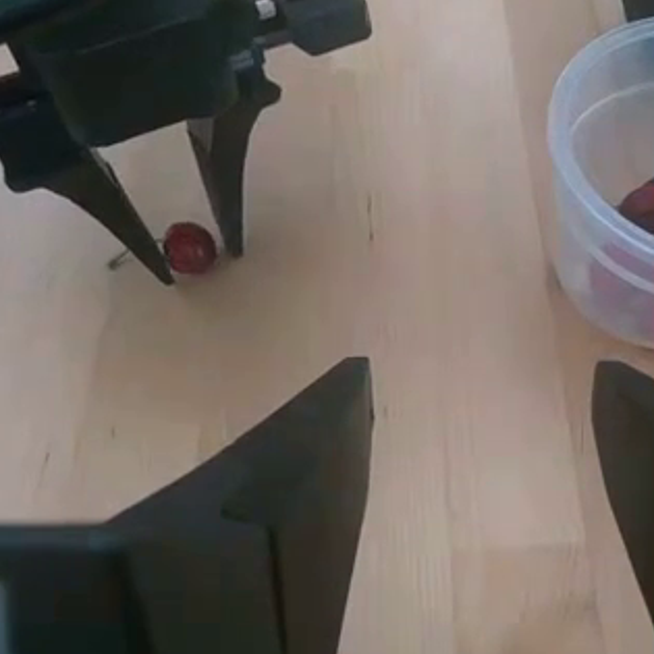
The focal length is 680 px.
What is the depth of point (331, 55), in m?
0.351
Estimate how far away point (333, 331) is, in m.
0.274
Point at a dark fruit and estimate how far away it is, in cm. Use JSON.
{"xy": [185, 243], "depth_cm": 28.1}
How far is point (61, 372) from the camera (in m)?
0.271
